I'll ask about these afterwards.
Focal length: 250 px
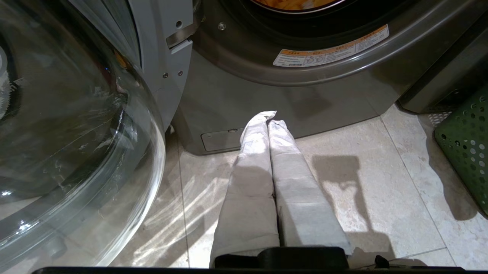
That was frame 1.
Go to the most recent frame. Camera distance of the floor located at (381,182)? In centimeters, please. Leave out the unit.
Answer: 71.6
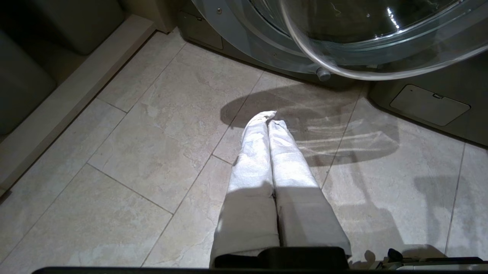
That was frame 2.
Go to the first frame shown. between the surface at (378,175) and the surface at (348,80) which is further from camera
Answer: surface at (378,175)
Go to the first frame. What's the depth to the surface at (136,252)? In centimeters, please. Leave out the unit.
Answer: 63.1
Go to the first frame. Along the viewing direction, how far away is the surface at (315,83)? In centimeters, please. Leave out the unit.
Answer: 52.4
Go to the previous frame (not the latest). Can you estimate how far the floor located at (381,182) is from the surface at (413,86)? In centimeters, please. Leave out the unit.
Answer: 30.4
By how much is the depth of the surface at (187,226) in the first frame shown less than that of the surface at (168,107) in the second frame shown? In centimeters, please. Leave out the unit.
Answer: 17.6
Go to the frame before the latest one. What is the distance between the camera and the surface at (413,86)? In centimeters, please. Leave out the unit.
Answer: 74.0
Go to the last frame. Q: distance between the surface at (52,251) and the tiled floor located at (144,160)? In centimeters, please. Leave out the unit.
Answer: 33.4
